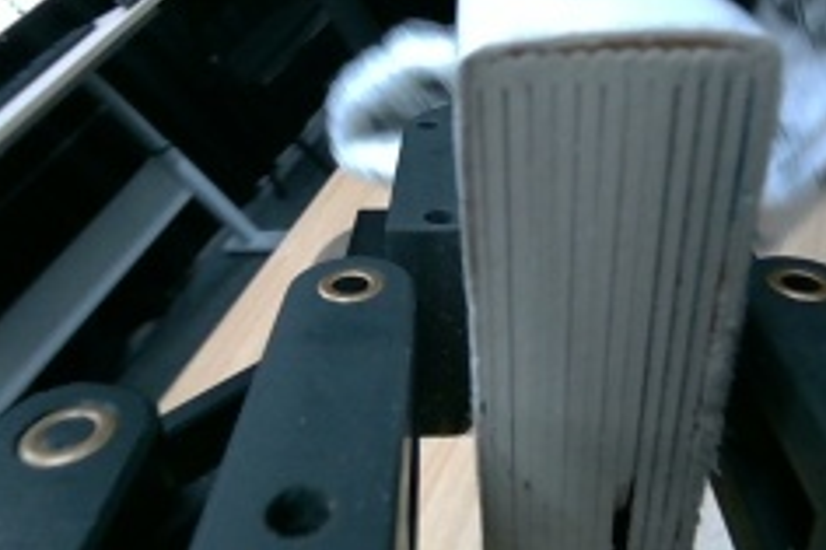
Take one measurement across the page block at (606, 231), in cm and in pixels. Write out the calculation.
Physical size ~ 2.2 cm
Opposite edges: (463, 231), (754, 231)
Apparent size = 754 - 463 = 291 px
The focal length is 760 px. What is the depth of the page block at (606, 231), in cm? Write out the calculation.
Distance from the camera = focal length * physical size / apparent size = 760 * 2.2 / 291 = 5.7 cm
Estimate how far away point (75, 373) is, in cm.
192.9
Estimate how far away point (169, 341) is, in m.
2.029
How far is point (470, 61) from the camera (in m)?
0.053
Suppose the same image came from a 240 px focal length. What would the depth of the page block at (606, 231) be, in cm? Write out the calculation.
Distance from the camera = focal length * physical size / apparent size = 240 * 2.2 / 291 = 1.8 cm
